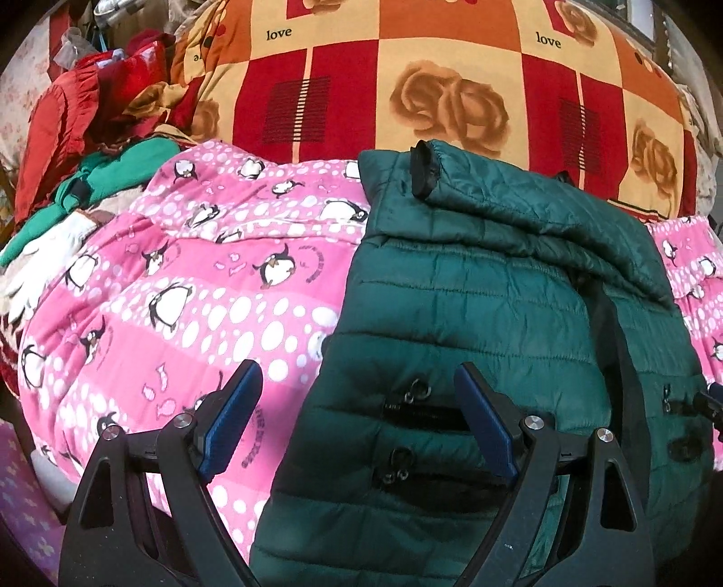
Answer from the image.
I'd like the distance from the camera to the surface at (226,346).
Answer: Approx. 19.5 centimeters
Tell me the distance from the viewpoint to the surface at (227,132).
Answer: Approx. 42.6 centimeters
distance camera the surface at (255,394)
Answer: Approx. 10.2 centimeters
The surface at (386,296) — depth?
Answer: Approx. 19.3 centimeters
